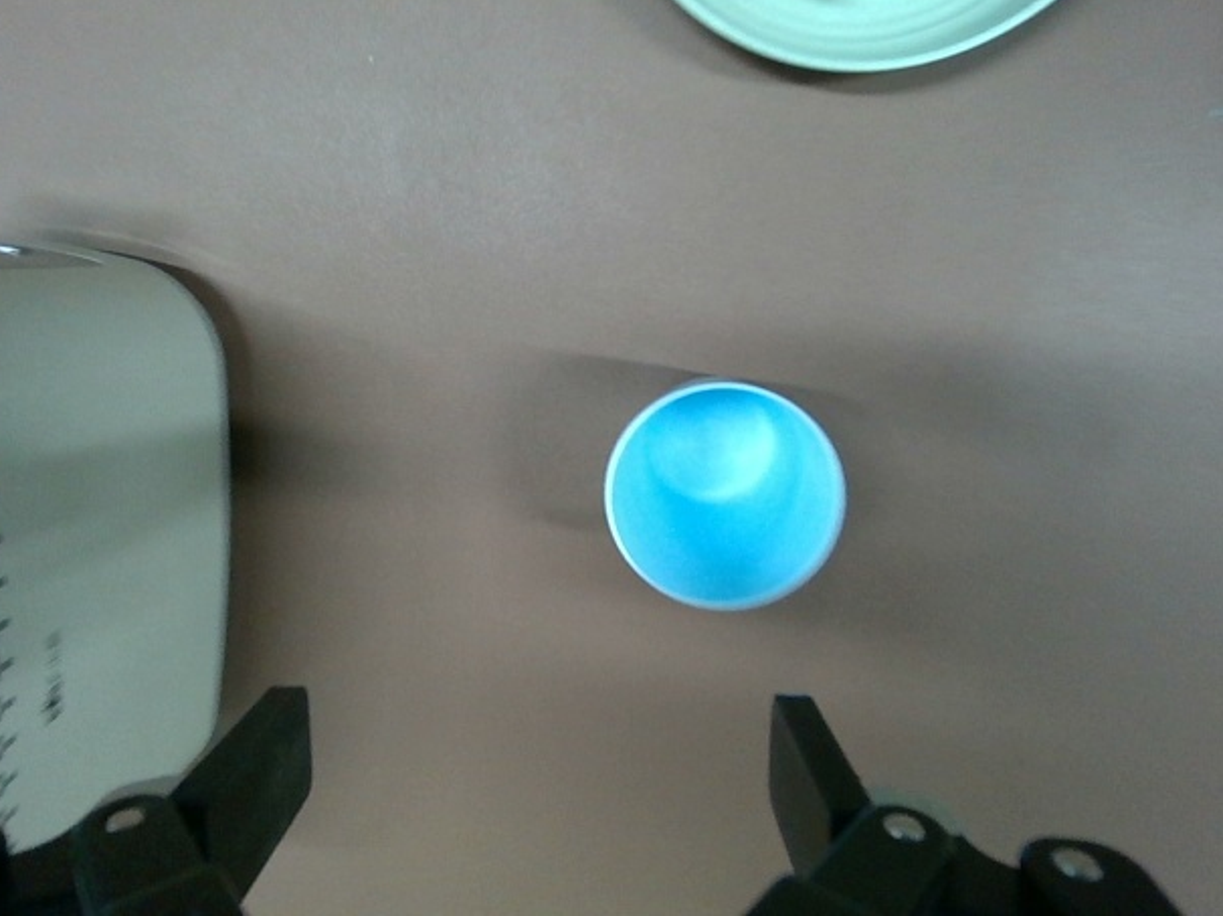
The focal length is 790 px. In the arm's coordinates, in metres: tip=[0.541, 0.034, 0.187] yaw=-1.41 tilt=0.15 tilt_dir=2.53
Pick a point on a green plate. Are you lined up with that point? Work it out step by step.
Green plate: at (856, 25)
Where the gripper would land: (611, 498)
Gap right in the image ≈ 0.094 m
Gap up in the image ≈ 0.186 m
Image right, in the arm's axes = (cos(yaw), sin(yaw)) = (cos(-1.41), sin(-1.41)) = (0.160, -0.987)
Image up, in the arm's axes = (-sin(yaw), cos(yaw)) = (0.987, 0.160)
Move = gap right × image right + gap up × image up = 0.094 × (0.160, -0.987) + 0.186 × (0.987, 0.160) = (0.199, -0.063) m
Target = tip + move = (0.541, 0.034) + (0.199, -0.063) = (0.740, -0.029) m
Length of the move = √(0.199² + (-0.063)²) = 0.209 m
Lined up (within 0.02 m)? 0.209 ≥ 0.02, so no
